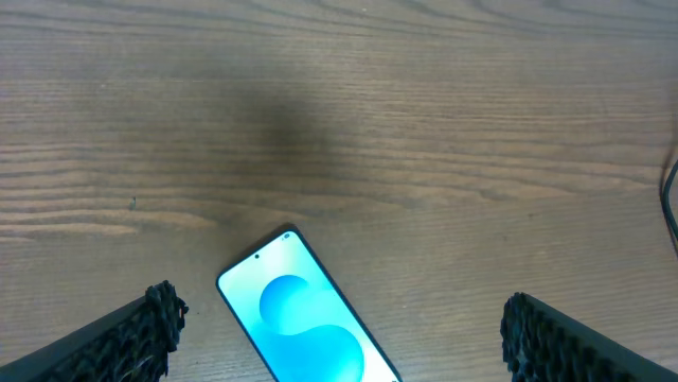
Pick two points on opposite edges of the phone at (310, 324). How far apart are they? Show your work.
Real size ~ 7.4 cm
Edge pixels: (262, 358), (345, 300)
Size in pixels = sqrt((345 - 262)**2 + (358 - 300)**2) = 101 px
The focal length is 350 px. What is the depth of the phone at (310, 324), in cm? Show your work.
Depth = focal length * real size / size in pixels = 350 * 7.4 / 101 = 25.6 cm
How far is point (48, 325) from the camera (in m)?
0.244
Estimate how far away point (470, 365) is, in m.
0.279
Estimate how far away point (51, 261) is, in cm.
25.6
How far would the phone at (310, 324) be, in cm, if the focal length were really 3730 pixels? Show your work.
Depth = focal length * real size / size in pixels = 3730 * 7.4 / 101 = 273.3 cm
